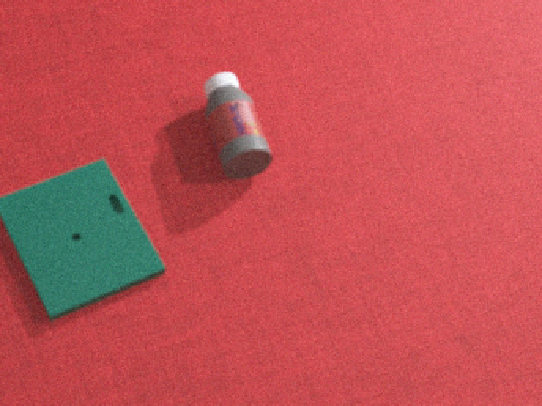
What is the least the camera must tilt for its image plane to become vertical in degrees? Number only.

56

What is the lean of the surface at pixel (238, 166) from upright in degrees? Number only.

0

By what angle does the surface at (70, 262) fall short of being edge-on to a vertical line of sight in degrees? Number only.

90

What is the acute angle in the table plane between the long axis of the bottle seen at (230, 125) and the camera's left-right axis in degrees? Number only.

73

